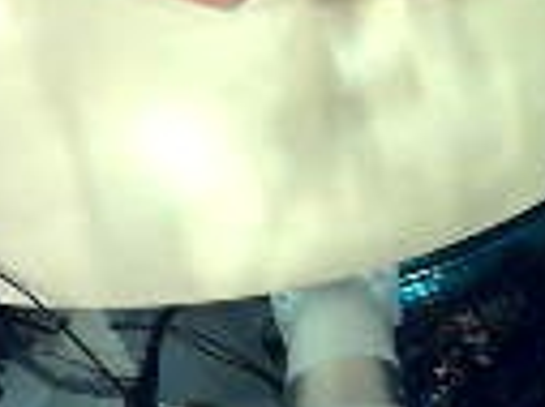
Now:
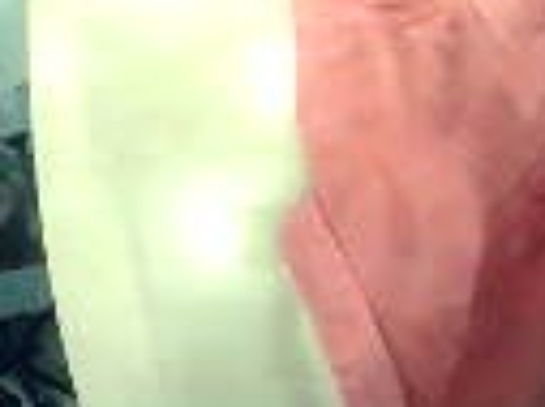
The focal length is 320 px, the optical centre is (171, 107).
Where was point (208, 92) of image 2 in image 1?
out of view
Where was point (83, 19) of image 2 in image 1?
out of view
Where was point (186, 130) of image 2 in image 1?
out of view
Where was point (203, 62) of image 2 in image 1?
out of view
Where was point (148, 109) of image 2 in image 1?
out of view
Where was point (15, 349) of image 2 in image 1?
hidden
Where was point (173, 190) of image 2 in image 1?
out of view
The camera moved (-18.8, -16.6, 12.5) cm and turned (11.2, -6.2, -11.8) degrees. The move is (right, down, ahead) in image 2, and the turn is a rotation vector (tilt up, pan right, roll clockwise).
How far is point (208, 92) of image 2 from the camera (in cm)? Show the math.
Match in image 1: out of view, so can't triangulate
Depth ≈ 23.5 cm
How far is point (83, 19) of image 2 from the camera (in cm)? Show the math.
Match in image 1: out of view, so can't triangulate
Depth ≈ 29.0 cm
